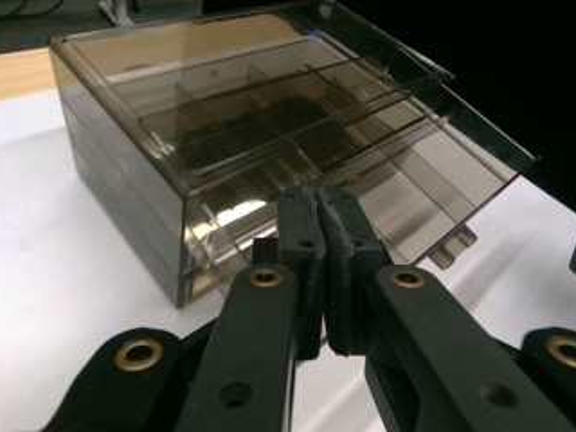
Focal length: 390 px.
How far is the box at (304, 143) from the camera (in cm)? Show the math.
True size ≈ 28.5 cm
Endpoints: (81, 177), (480, 117)
Size in the image = √((480 − 81)² + (177 − 117)²) = 403 px
Depth = focal length × true size / size in the image = 390 × 28.5 / 403 = 27.6 cm
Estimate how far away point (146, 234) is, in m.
0.217
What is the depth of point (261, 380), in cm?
5.3
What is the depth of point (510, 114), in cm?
82.7
